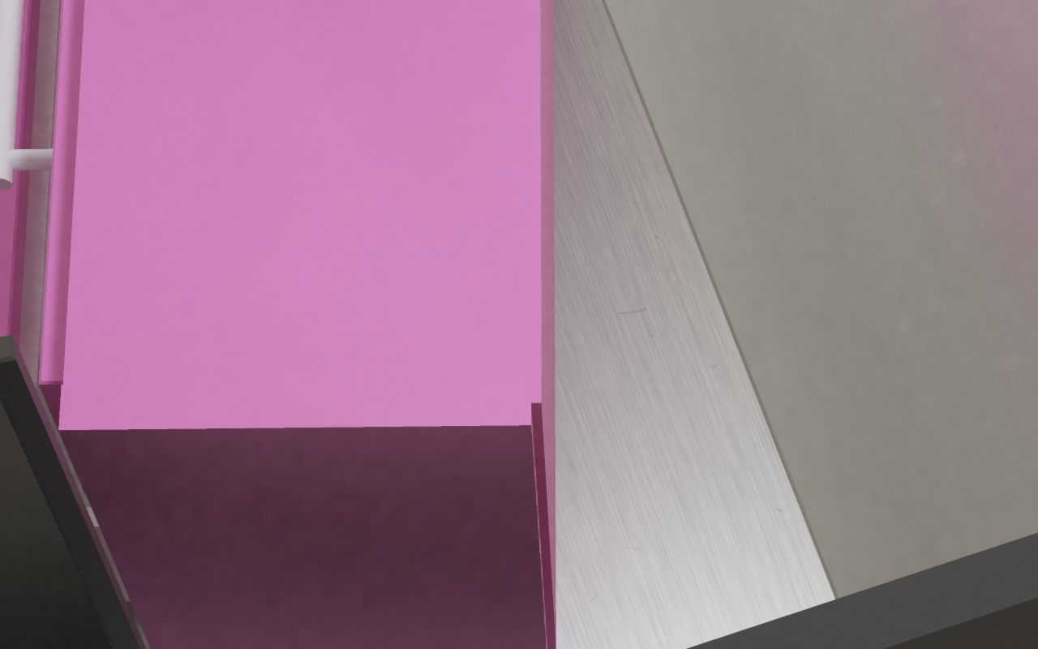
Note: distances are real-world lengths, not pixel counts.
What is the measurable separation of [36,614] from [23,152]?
8.09 inches

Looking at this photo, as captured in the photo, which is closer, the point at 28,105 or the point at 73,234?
the point at 73,234

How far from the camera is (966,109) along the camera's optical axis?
1547 mm

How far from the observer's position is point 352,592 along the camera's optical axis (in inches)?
51.97

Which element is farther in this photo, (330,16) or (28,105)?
(28,105)

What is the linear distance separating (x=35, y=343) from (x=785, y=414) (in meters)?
0.983

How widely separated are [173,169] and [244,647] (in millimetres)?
264

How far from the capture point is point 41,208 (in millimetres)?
1385

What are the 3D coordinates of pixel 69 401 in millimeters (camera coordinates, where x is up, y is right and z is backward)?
(-26, -154, -1164)

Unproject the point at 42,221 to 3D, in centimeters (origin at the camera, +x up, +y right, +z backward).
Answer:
(4.2, -19.4, -138.3)

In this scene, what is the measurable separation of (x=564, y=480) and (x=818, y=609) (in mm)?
392

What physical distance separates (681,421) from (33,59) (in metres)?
0.314

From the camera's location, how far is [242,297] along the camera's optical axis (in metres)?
1.178

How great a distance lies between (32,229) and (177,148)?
0.197 m

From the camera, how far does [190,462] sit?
1.189m

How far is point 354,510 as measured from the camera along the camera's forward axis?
123.4cm

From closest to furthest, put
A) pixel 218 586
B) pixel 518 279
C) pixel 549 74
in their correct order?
1. pixel 518 279
2. pixel 218 586
3. pixel 549 74

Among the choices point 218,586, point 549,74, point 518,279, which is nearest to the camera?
point 518,279

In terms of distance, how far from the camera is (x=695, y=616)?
1.423 m

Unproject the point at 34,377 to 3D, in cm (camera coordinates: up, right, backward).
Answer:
(-2.1, -19.3, -135.6)

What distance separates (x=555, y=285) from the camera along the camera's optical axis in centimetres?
148.4

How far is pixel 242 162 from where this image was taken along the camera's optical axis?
47.19 inches
